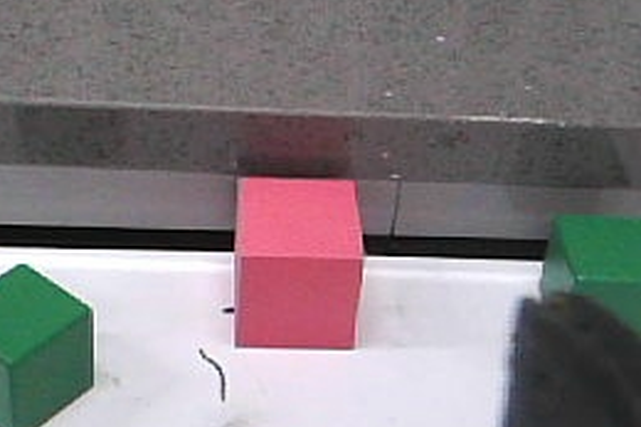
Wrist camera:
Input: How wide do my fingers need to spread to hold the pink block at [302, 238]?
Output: 6 cm
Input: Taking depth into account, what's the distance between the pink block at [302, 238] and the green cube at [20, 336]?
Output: 14 cm
